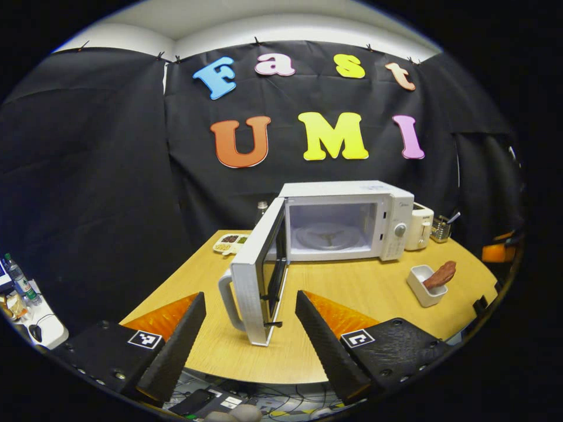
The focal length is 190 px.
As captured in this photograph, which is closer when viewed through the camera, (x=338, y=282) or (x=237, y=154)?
(x=338, y=282)

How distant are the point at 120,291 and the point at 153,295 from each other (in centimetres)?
52.4

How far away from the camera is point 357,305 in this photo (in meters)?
0.363

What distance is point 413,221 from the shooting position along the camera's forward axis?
537 millimetres

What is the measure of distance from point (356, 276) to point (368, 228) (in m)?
0.187

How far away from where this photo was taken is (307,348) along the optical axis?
0.846ft

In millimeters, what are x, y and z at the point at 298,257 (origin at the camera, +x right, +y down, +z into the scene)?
(58, 169, 585)

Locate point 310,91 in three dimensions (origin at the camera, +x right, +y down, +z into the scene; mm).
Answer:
(184, -728, 816)

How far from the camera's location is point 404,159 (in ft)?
2.767

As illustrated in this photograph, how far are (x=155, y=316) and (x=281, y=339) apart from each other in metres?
0.302

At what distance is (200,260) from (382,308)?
0.605 metres

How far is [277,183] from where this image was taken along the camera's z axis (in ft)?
3.005

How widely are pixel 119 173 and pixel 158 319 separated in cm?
89.2

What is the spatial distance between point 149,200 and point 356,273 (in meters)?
0.953

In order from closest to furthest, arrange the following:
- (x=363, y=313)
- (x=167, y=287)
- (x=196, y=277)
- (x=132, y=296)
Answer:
(x=363, y=313) → (x=167, y=287) → (x=196, y=277) → (x=132, y=296)

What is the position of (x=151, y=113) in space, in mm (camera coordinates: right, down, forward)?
(-665, -603, 689)

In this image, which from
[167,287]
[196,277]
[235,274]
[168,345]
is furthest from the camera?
[196,277]

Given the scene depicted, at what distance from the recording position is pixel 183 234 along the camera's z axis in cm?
93.4

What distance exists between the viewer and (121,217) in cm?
63.4

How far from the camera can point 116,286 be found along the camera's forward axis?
23.00 inches

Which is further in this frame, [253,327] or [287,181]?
[287,181]

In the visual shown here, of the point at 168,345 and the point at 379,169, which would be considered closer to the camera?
the point at 168,345

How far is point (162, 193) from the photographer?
32.34 inches
